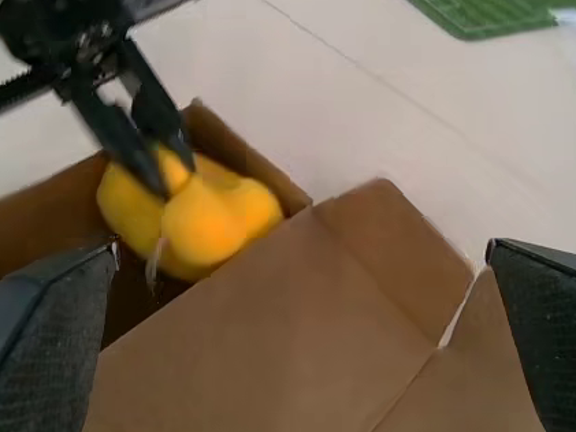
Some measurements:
distance camera to the point at 452,8 (cm): 54.3
lens-to-point at 344,250 distance (cm): 25.2
farther one between the point at 100,259 and the point at 385,85: point at 385,85
the point at 504,267 distance from viewpoint (cm): 10.0
lens-to-point at 205,207 distance (cm): 22.7
